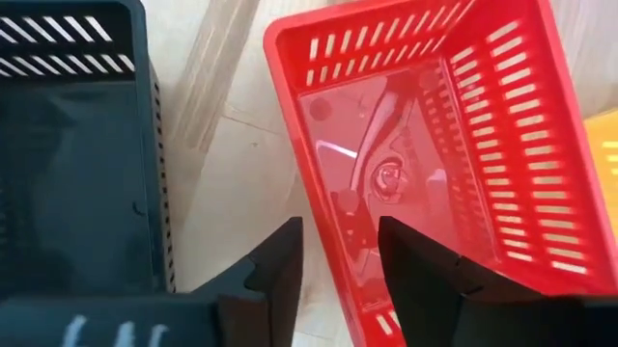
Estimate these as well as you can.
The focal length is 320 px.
If only the left half of the picture were blacked out, would the black basket located at (84,217) be mostly blacked out too?
Answer: Yes.
Moving sideways at a steady speed, the skewed yellow basket located at (602,124) would exit the picture quickest by heading which way, left or right?
Answer: Right.
